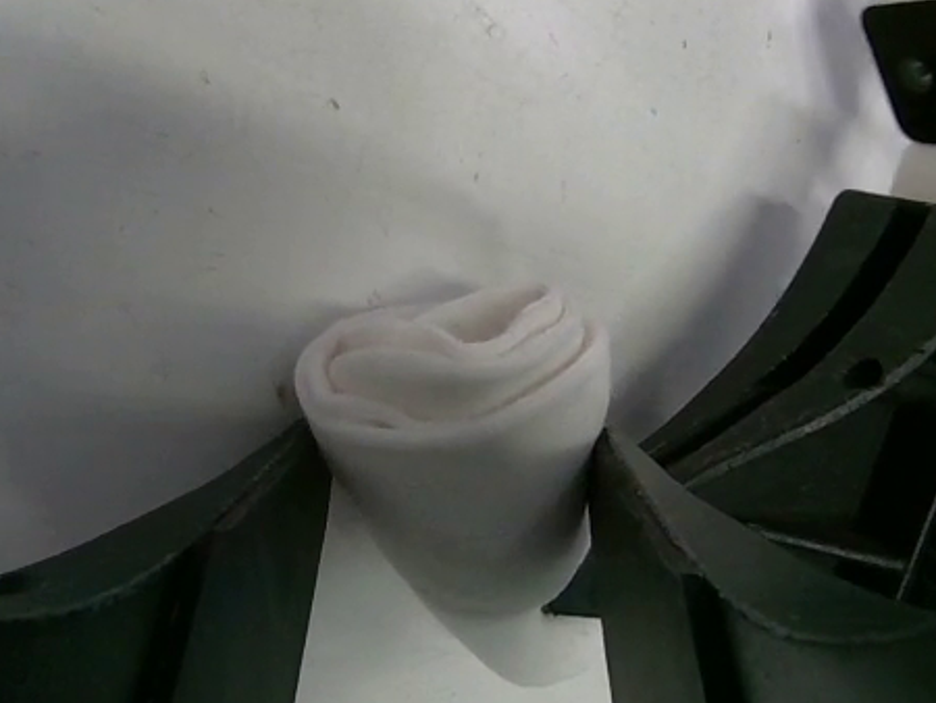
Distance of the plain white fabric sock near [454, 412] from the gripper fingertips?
2.1 cm
